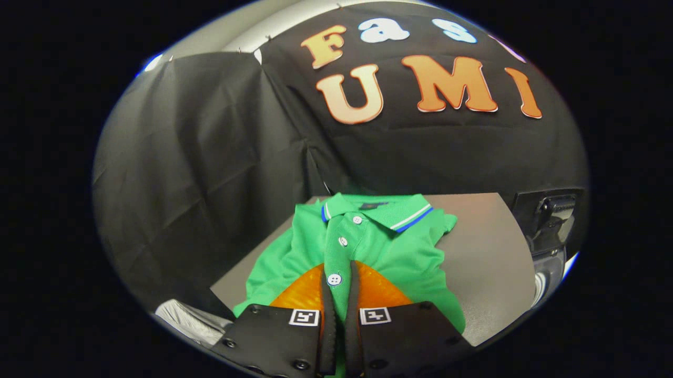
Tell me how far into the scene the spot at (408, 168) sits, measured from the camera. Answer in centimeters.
Approx. 77.8 centimeters.

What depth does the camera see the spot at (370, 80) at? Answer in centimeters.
Approx. 59.1 centimeters.

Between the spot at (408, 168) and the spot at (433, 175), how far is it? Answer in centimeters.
Approx. 13.0 centimeters.

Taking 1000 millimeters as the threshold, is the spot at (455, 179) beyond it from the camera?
No.

